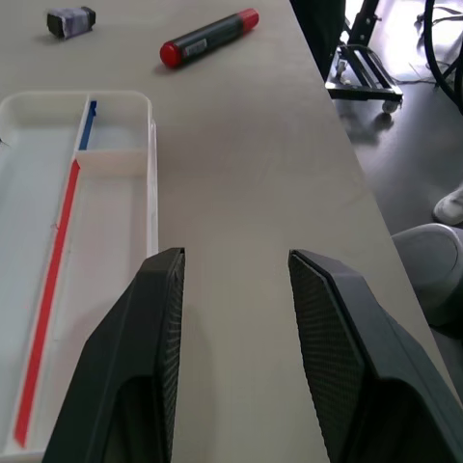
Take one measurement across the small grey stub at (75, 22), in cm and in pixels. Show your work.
True span ≈ 4.4 cm
Endpoints: (46, 24), (94, 22)
Span in the image = √((94 - 46)² + (24 - 22)²) = 48 px
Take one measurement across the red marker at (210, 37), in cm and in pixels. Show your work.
True span ≈ 2.0 cm
Endpoints: (205, 26), (215, 49)
Span in the image = √((215 - 205)² + (49 - 26)²) = 25 px
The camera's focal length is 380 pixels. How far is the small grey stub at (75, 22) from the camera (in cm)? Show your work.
Depth = focal length × true span / span in the image = 380 × 4.4 / 48 = 34.8 cm
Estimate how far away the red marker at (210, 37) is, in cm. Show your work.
Depth = focal length × true span / span in the image = 380 × 2.0 / 25 = 30.4 cm
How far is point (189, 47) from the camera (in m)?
0.30
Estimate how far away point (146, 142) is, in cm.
23.9
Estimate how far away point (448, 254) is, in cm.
32.0
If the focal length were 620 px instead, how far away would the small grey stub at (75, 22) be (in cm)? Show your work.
Depth = focal length × true span / span in the image = 620 × 4.4 / 48 = 56.8 cm
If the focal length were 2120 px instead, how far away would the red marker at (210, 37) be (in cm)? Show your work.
Depth = focal length × true span / span in the image = 2120 × 2.0 / 25 = 169.6 cm
